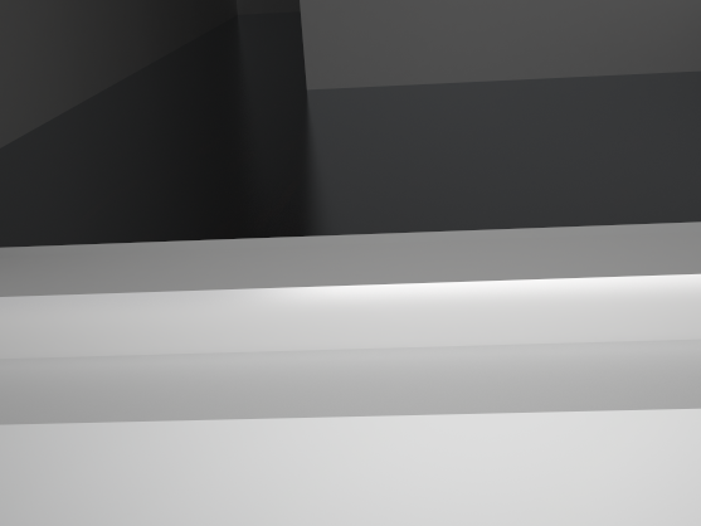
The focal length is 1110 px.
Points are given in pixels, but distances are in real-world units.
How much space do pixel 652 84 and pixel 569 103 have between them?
24.9 inches

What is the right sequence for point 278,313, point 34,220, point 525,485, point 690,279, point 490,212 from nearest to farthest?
1. point 690,279
2. point 278,313
3. point 525,485
4. point 490,212
5. point 34,220

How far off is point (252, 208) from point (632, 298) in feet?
11.8

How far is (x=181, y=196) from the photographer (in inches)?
186

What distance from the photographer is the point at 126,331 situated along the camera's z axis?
3.44 feet

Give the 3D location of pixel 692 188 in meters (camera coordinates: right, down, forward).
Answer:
(1.33, -0.28, 4.26)

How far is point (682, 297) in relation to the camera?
0.97 m

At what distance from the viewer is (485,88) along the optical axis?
639 centimetres

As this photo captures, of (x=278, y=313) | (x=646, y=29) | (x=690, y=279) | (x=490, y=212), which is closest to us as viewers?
(x=690, y=279)

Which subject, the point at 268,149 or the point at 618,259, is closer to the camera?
the point at 618,259

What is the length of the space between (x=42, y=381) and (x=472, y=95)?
5.42 meters

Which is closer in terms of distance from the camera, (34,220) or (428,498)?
(428,498)

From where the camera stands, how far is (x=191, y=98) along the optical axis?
6773mm

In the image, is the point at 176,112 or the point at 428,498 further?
the point at 176,112

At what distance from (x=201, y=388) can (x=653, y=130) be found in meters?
4.52

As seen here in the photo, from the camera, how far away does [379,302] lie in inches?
39.6

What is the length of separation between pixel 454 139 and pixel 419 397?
14.6ft

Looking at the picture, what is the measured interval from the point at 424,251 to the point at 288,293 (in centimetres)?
14

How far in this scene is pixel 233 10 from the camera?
1053 centimetres

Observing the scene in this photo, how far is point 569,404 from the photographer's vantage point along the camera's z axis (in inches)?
35.0

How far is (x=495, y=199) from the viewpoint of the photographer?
4339 mm

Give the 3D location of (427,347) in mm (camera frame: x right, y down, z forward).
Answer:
(69, 74, 1012)

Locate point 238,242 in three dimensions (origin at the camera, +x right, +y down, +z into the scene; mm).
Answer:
(-131, -26, 1333)
